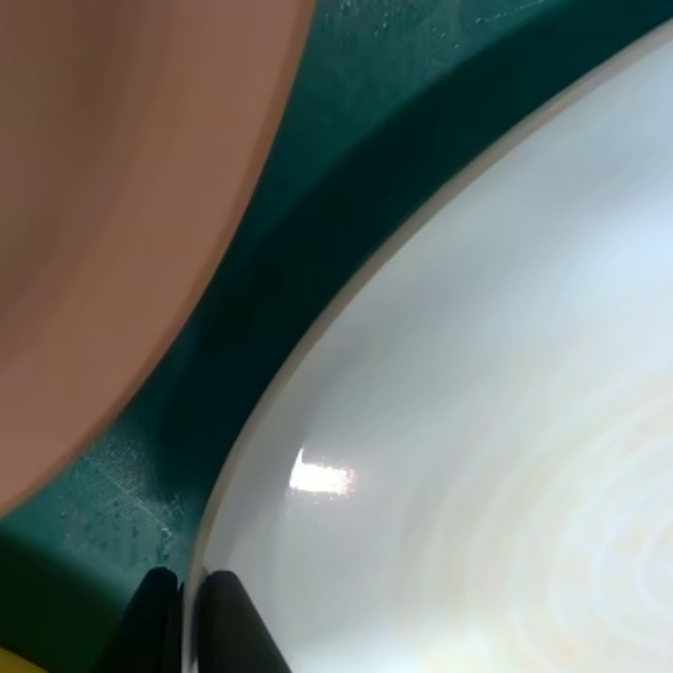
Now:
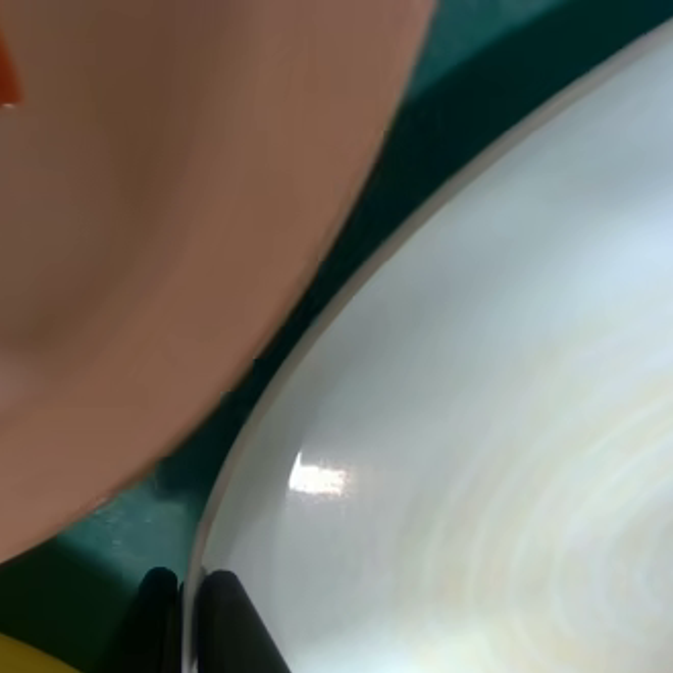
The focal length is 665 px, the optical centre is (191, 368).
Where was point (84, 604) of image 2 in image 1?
[44, 599]
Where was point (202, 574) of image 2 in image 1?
on the gripper
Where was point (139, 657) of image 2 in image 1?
on the gripper
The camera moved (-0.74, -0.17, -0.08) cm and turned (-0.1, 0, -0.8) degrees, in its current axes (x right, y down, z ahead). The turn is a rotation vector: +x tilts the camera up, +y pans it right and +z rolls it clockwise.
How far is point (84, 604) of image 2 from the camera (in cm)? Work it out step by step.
In image 1: (44, 599)
Lens distortion: small
Corrected for the turn = (44, 599) rotated by (0.1, 0, 0.8) degrees = (41, 596)
Disparity in x = 41 − 84 = -43 px
Pixels from centre = 41 − 191 = -150 px
Depth = (focal length × move right − pixels from centre × move ahead) ÷ disparity = (665 × (-0.74) − (-150) × (-0.08)) ÷ (-43) = (-492.1 − 12) ÷ (-43) = -504.1 ÷ (-43) = 11.7 cm
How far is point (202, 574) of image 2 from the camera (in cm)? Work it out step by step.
In image 1: it moves with the camera, so can't triangulate
Depth ≈ 10.9 cm
